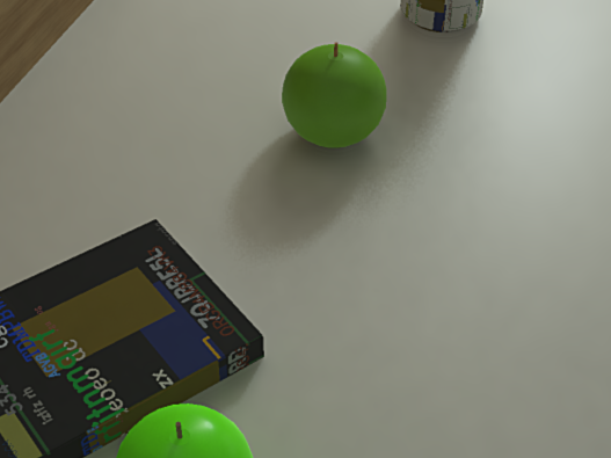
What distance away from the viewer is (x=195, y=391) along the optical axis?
1.976 feet

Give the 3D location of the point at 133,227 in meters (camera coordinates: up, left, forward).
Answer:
(0.001, 0.110, 0.700)

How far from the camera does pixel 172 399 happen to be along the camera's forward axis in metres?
0.59

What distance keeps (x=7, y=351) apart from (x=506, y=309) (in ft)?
0.95

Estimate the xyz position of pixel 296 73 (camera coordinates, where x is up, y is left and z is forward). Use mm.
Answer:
(103, 6, 726)

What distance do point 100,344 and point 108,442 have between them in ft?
0.18

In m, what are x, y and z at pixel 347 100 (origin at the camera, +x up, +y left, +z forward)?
(0.084, -0.027, 0.713)

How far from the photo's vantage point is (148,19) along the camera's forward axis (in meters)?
0.87

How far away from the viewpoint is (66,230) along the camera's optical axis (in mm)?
698

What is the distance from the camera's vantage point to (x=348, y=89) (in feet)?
2.34

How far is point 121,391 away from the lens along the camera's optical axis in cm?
58.3

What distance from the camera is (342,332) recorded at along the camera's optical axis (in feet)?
2.09

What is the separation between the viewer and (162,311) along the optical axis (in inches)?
24.57

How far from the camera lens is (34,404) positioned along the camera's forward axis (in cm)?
57.7
